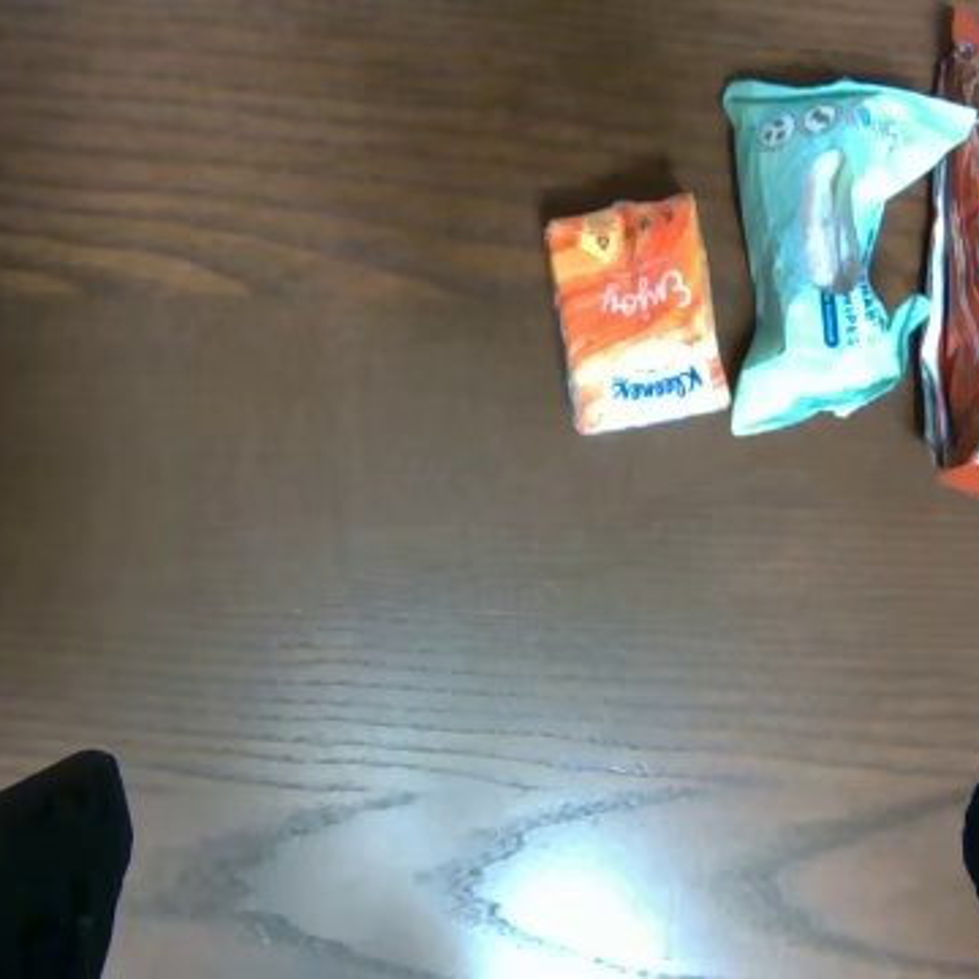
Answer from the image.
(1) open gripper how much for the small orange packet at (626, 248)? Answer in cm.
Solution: 5 centimetres
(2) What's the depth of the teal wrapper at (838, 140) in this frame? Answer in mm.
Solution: 285 millimetres
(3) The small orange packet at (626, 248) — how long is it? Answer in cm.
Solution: 7 centimetres
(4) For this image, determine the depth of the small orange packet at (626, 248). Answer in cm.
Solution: 29 centimetres
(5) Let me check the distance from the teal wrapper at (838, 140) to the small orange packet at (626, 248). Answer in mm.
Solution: 76 millimetres
